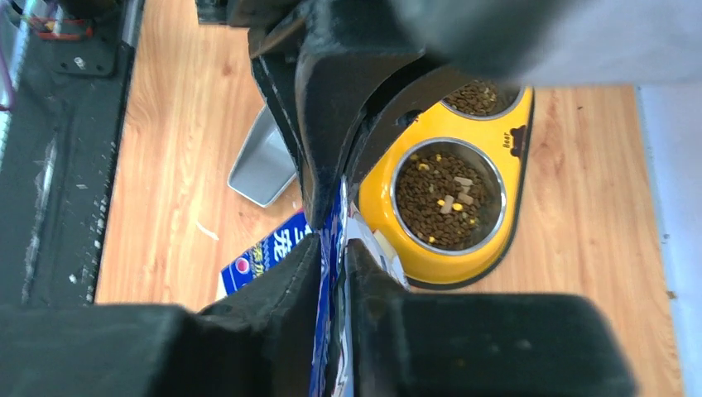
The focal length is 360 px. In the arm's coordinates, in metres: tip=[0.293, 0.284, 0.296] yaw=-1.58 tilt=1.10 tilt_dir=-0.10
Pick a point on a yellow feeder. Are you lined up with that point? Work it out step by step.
Yellow feeder: at (486, 140)
Where the gripper would land if lowered straight down: (333, 239)
Gap right in the image ≈ 0.212 m
Gap up in the image ≈ 0.144 m
Image right, in the arm's axes = (cos(yaw), sin(yaw)) = (cos(-1.58), sin(-1.58)) = (-0.009, -1.000)
Image up, in the arm's axes = (-sin(yaw), cos(yaw)) = (1.000, -0.009)
Move = gap right × image right + gap up × image up = 0.212 × (-0.009, -1.000) + 0.144 × (1.000, -0.009) = (0.142, -0.213) m
New position = tip + move = (0.293, 0.284) + (0.142, -0.213) = (0.435, 0.071) m
Distance to move = √(0.142² + (-0.213)²) = 0.256 m
Lined up (within 0.02 m)? 0.256 ≥ 0.02, so no
